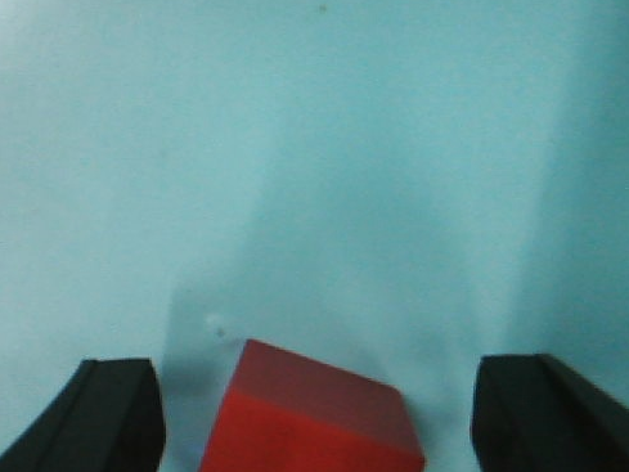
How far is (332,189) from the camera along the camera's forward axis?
14.7cm

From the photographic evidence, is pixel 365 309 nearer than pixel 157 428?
No

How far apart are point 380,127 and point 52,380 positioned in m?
0.095

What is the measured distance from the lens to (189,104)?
0.144 m

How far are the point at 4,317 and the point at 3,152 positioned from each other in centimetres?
3.8

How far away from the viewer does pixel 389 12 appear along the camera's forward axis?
146 mm

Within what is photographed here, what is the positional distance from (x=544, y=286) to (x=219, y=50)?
0.093 m

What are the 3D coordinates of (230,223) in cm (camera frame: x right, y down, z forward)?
(-1.9, -0.3, 14.6)

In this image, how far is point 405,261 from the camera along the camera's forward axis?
148 mm

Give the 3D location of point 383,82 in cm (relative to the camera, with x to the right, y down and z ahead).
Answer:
(1.6, -3.5, 14.6)

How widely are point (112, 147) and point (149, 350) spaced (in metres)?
0.047

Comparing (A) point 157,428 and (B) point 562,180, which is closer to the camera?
(A) point 157,428

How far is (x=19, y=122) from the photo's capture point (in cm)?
14.2

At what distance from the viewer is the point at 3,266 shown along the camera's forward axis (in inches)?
5.70

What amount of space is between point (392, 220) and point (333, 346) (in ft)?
0.107

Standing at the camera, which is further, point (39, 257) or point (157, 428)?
point (39, 257)

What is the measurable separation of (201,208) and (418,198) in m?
0.050

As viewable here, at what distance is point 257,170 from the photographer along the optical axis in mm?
145

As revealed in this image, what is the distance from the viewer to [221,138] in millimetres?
144

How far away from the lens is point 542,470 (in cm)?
8.9

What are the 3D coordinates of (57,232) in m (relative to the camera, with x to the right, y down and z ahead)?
(-0.058, -0.001, 0.144)
